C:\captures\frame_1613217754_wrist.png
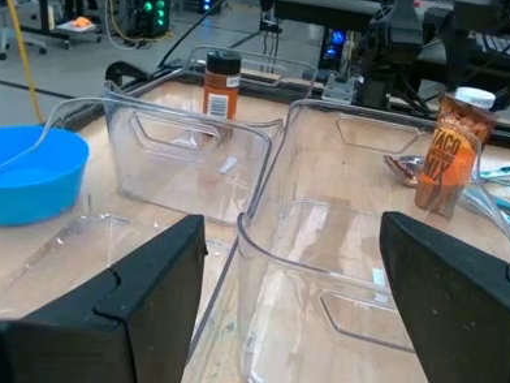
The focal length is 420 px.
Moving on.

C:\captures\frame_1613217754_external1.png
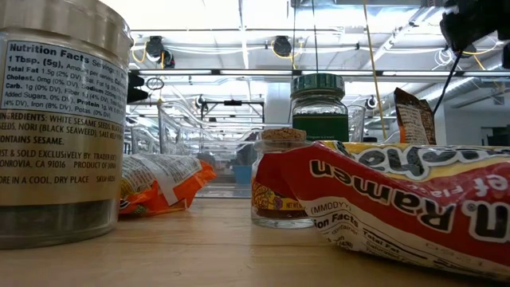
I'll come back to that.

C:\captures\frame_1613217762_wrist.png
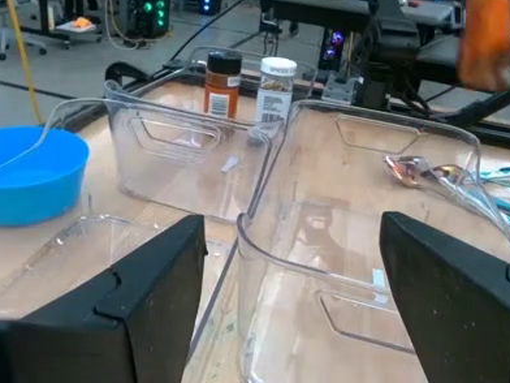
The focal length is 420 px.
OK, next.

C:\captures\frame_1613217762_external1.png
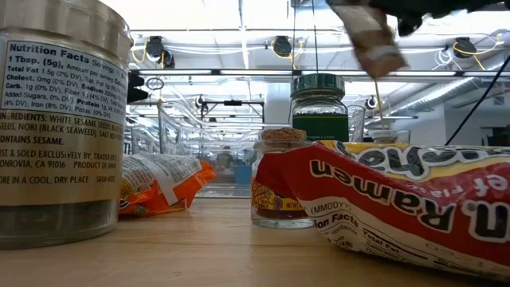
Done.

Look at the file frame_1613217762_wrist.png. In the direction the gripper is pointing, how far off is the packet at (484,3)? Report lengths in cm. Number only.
34.9

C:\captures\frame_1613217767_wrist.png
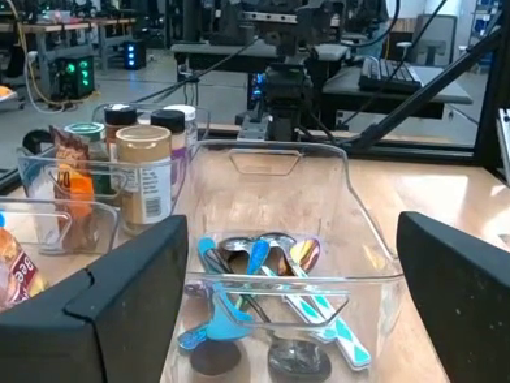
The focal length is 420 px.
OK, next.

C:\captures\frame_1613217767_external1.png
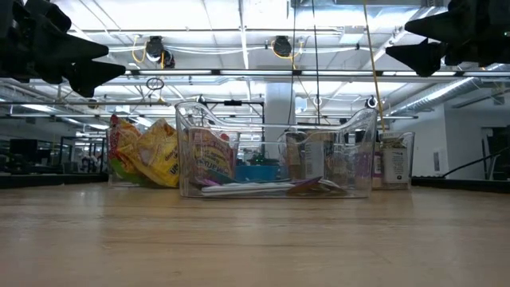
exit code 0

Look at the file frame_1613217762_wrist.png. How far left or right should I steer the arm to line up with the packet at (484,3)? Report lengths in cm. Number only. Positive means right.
22.3

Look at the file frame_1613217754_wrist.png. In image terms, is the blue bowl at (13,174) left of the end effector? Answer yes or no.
yes

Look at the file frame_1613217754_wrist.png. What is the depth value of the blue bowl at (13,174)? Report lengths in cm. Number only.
39.6

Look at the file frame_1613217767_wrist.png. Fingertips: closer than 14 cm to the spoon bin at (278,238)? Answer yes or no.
no

